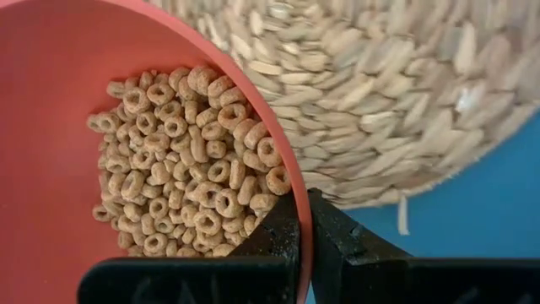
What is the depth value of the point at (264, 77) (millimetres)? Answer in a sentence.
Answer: The point at (264, 77) lies at roughly 236 mm from the camera.
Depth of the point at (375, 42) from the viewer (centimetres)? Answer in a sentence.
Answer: Measured from the camera, the point at (375, 42) is 19.9 cm away.
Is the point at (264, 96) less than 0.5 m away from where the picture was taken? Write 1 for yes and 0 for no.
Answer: 1
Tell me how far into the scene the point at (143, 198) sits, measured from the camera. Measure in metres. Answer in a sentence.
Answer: The z-distance from the camera to the point at (143, 198) is 0.134 m.
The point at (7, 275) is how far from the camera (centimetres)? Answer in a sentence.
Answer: The estimated depth of the point at (7, 275) from the camera is 12.4 cm.
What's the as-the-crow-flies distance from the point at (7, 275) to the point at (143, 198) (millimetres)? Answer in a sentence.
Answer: The estimated distance from the point at (143, 198) to the point at (7, 275) is 68 mm.
